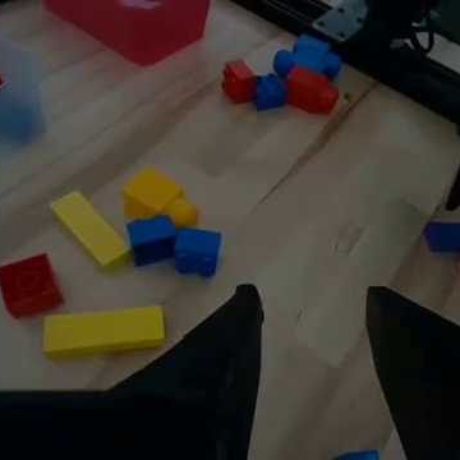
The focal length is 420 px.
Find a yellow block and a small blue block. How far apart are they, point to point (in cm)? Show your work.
Yellow block: pixel (119, 330), depth ≈ 27.4 cm
Small blue block: pixel (151, 231), depth ≈ 30.2 cm
Offset across the image ≈ 6.7 cm
Depth offset = 30.2 - 27.4 = 2.8 cm
Total distance = sqrt(offset across the image^2 + depth offset^2) = sqrt(6.7^2 + 2.8^2) = 7.3 cm
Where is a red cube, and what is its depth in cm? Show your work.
Location: (31, 294)
Edges: (21, 261), (37, 312)
Span in pixels = sqrt((37 - 21)^2 + (312 - 261)^2) = 53 px
Physical span ≈ 3.6 cm
Depth = focal length * physical span / span in pixels = 420 * 3.6 / 53 = 28.5 cm
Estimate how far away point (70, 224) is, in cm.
31.2
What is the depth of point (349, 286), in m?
0.345
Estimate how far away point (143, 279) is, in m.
0.313
